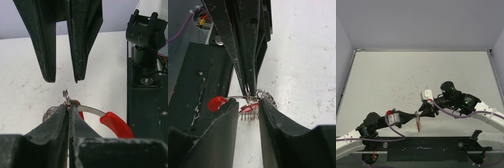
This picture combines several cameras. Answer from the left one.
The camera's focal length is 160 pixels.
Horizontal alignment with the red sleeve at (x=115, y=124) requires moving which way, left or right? right
